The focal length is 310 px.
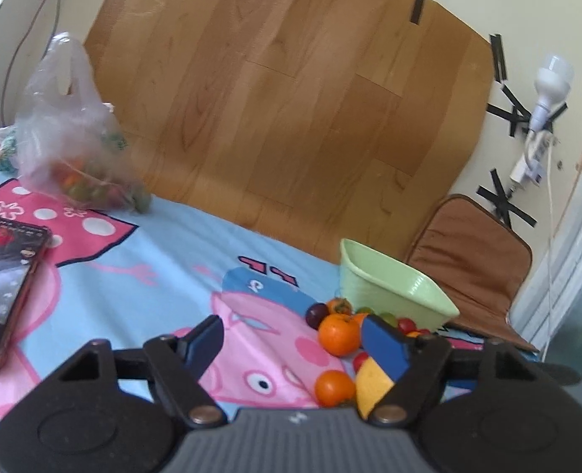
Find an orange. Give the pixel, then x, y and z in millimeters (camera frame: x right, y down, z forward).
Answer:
(338, 334), at (43, 88, 270)

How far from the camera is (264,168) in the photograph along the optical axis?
1.775 ft

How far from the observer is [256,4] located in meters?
0.43

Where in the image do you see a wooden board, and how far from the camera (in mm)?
(290, 106), 500 mm

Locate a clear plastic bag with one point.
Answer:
(71,139)

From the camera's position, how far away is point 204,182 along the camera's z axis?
21.23 inches

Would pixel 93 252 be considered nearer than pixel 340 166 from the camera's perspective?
Yes

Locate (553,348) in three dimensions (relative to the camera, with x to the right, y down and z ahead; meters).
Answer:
(0.669, 0.278, 0.550)

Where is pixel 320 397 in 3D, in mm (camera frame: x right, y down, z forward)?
(21, 117, 206)

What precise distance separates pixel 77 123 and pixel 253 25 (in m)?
0.33

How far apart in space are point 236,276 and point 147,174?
0.976 feet

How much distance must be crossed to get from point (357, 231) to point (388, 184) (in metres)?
0.11

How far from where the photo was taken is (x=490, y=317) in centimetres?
60.8

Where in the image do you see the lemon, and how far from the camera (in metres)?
[369, 387], 0.197 metres

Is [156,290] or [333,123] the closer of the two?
[156,290]

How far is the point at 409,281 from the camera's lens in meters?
0.51

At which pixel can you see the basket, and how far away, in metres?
(395, 291), 0.353 metres

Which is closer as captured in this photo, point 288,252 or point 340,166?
point 288,252

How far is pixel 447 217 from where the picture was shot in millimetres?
585

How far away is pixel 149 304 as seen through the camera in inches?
9.12

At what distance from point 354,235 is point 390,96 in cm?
27.2

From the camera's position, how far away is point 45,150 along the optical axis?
26.2 cm

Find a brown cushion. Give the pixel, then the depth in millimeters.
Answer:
[475,262], 617 millimeters
